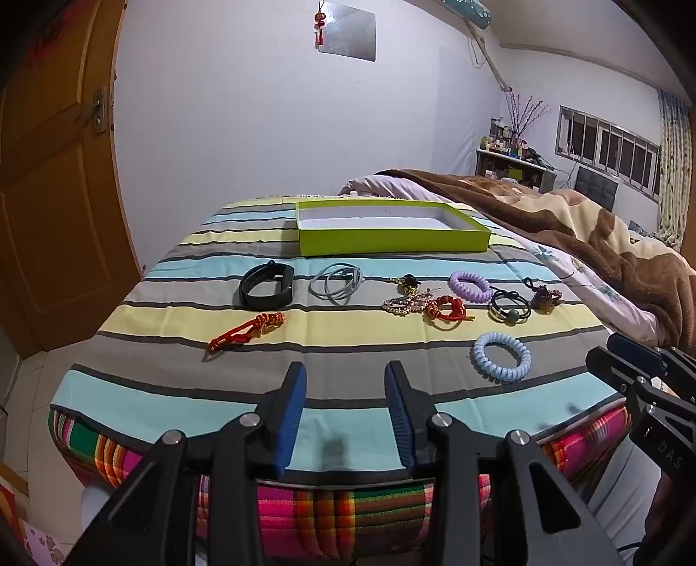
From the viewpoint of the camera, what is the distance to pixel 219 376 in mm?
169

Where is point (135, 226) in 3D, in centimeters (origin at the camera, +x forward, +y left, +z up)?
(100.5, 105.1, 36.7)

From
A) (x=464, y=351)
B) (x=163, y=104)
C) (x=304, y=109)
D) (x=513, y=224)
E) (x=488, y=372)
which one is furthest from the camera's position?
(x=304, y=109)

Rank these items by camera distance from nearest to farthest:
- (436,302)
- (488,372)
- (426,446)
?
(426,446) < (488,372) < (436,302)

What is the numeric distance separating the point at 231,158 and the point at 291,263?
3.818 ft

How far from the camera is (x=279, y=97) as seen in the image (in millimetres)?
1062

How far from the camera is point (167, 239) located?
114.4cm

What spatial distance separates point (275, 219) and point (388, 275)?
0.253m

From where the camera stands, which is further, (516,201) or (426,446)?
(516,201)

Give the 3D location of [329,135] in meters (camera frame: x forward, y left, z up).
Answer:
(1.327, 0.084, 0.939)

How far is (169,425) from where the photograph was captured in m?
0.129

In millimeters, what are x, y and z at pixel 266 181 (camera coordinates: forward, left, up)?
(1291, 413, 626)

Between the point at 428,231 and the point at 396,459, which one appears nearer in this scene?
the point at 396,459

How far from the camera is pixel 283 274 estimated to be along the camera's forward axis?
28.5 centimetres

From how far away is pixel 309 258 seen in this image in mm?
323

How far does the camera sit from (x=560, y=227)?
632mm

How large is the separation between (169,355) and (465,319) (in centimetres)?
26.1

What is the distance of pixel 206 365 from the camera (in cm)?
17.6

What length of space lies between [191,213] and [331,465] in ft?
4.564

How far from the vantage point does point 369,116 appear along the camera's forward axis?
1378mm

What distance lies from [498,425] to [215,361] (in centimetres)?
20.3

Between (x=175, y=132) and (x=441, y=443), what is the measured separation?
1.431m

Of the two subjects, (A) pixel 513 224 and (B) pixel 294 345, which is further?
(A) pixel 513 224
